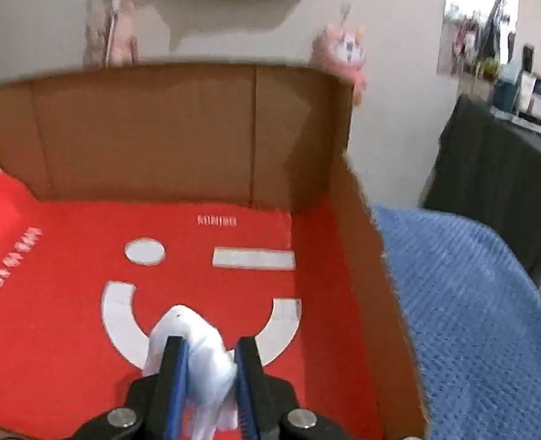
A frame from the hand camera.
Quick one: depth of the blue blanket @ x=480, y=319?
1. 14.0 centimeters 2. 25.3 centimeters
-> 2.
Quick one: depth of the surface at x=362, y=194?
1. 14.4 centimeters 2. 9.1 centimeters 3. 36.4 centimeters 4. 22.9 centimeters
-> 4.
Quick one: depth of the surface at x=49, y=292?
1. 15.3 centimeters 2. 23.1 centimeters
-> 2.
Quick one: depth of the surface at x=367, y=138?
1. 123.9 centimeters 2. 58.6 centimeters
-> 1.
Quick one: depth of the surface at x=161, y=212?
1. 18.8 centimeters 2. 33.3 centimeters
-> 2.
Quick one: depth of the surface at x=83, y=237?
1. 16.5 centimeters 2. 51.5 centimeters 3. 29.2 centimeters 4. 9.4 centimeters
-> 3.
